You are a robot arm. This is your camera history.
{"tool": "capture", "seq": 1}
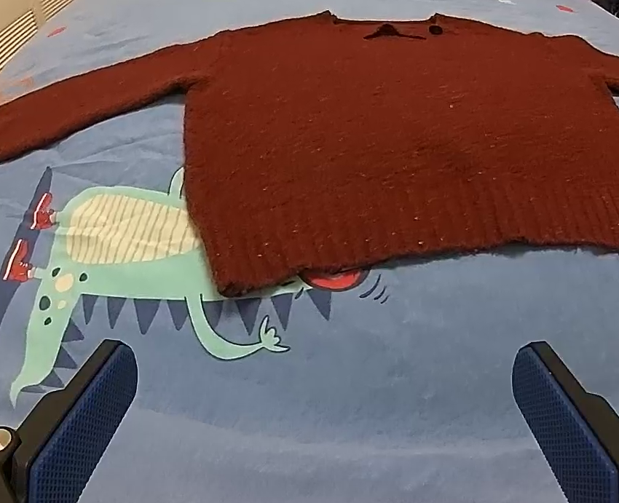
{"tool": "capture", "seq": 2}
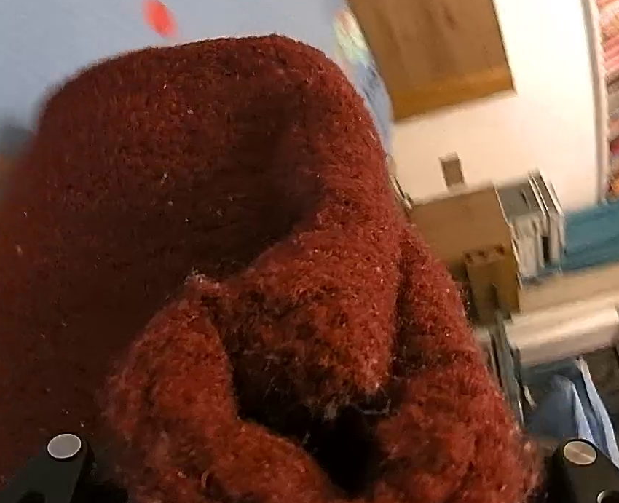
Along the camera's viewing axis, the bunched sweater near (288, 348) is 73 mm out.
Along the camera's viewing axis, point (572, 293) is 1957 mm out.
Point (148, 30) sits 345 mm from the camera.
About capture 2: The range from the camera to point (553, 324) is 1937 mm.
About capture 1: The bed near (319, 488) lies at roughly 224 mm from the camera.
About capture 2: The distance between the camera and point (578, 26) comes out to 1373 mm.
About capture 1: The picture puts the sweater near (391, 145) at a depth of 377 mm.
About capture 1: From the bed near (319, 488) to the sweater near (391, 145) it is 278 mm.
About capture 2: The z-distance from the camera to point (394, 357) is 80 mm.
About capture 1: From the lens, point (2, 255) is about 349 mm away.
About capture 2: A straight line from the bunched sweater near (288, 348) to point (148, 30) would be 371 mm long.
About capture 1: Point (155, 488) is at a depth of 224 mm.
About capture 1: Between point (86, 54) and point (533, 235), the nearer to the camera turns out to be point (533, 235).
